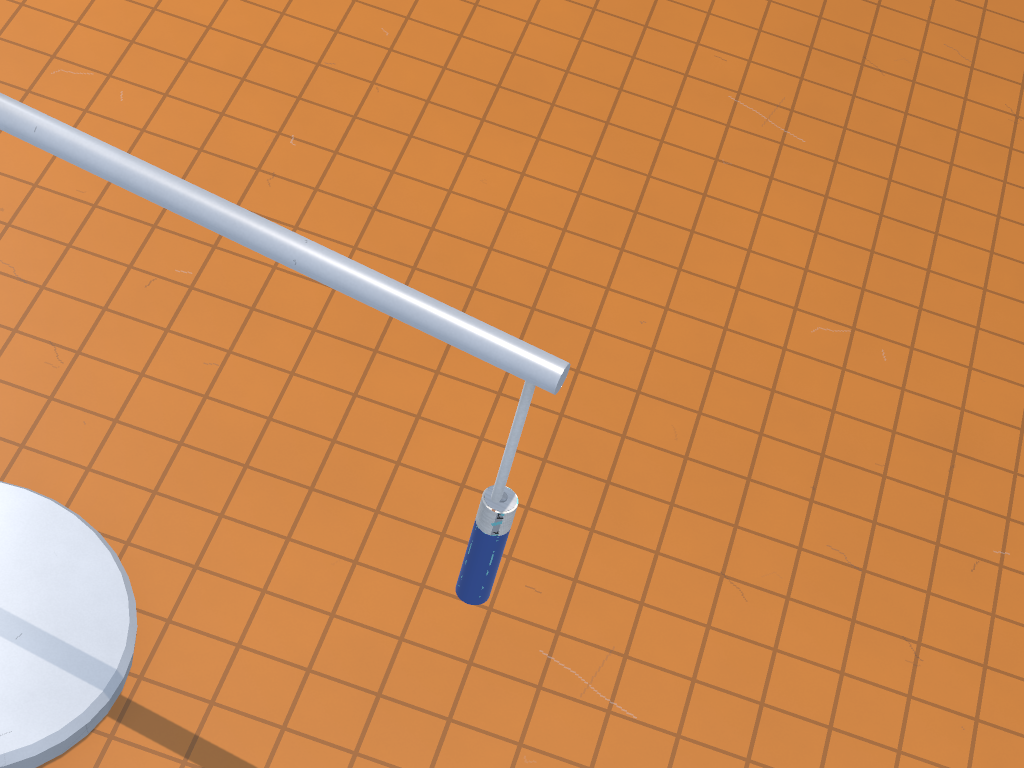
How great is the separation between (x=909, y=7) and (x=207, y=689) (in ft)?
1.915

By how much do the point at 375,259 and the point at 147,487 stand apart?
0.167m

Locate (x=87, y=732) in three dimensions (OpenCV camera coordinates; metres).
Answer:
(-0.149, 0.122, 0.791)

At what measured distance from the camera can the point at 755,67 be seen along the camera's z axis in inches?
44.61

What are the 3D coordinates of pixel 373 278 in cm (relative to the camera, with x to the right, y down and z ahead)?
(-3.7, -2.8, 60.3)

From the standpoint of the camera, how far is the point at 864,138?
1.112m

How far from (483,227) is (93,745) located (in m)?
0.325

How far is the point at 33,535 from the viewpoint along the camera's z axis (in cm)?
83.3

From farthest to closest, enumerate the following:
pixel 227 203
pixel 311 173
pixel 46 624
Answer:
pixel 311 173
pixel 46 624
pixel 227 203

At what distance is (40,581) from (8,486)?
0.151 ft

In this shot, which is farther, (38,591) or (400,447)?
(400,447)

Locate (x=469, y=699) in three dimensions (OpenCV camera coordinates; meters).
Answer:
(-0.016, 0.117, 0.839)

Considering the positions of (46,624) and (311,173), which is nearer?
(46,624)

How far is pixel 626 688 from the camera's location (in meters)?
0.856

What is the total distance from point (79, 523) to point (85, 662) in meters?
0.063

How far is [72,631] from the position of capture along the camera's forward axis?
2.650ft

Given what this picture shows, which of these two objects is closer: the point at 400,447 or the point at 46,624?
the point at 46,624

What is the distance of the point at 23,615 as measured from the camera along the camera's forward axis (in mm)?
808

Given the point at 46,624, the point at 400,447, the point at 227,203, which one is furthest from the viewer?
the point at 400,447

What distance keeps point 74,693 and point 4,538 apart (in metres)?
0.073

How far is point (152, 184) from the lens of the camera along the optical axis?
614mm

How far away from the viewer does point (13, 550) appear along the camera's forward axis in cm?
82.7

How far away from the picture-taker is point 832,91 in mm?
1132
